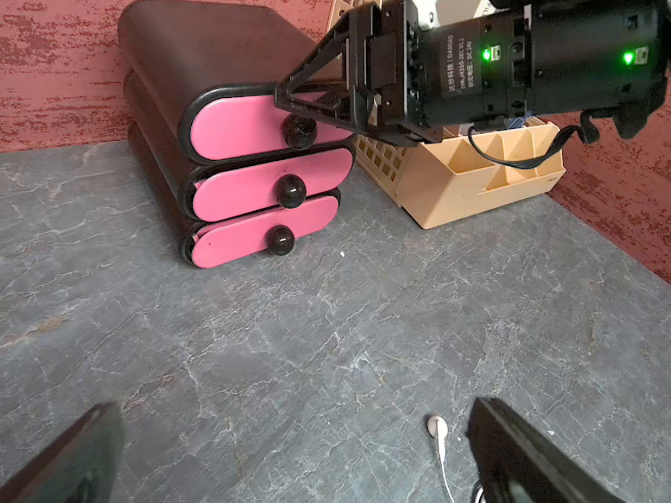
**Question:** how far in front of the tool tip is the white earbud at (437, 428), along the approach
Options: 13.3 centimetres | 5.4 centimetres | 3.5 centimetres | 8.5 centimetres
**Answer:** 13.3 centimetres

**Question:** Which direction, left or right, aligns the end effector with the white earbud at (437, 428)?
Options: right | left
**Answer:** right

